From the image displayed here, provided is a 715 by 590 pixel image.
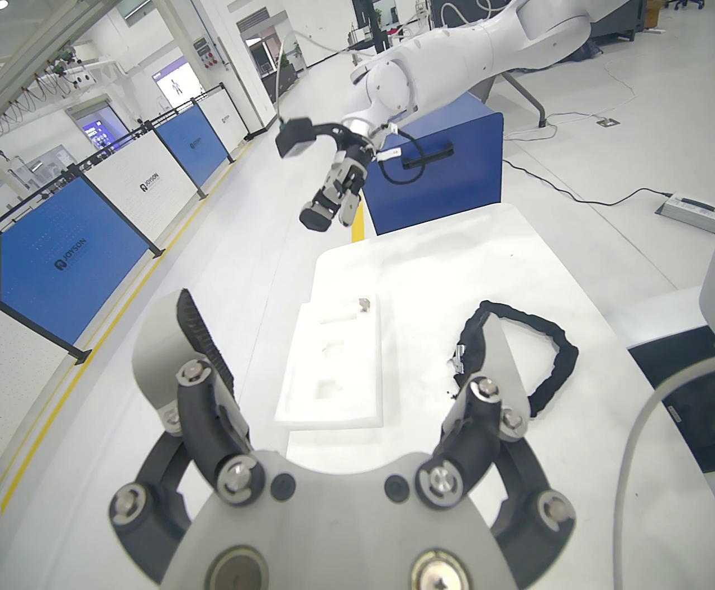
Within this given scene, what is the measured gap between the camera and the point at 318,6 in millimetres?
5359

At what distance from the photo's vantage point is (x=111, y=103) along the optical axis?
15.538ft

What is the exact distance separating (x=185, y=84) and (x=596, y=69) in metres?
6.949

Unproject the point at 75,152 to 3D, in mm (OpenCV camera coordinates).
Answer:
(-4478, -2471, 4109)

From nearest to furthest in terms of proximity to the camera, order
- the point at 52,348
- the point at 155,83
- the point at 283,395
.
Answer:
the point at 283,395
the point at 52,348
the point at 155,83

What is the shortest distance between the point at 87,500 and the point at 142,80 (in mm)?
7289

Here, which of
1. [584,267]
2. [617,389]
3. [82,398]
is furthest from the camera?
[82,398]

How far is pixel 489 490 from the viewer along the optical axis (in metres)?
0.355

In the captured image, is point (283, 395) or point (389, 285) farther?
point (389, 285)

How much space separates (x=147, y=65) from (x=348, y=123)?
7581mm

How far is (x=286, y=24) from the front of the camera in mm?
5570

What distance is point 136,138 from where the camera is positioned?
3168mm

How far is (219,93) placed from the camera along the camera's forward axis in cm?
491.6

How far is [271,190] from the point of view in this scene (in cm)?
325.9

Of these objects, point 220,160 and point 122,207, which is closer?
point 122,207

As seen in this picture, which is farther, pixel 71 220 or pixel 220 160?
pixel 220 160

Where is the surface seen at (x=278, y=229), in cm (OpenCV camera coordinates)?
(-60.3, -66.5, 251.3)

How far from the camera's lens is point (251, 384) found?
142.1cm

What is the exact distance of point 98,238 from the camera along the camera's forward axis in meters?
2.559

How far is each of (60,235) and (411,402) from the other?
10.771 feet

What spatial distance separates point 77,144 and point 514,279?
6.587 meters

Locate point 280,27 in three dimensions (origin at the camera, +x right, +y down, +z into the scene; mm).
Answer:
(-1385, -6107, 5610)

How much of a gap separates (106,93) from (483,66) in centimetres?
730.0
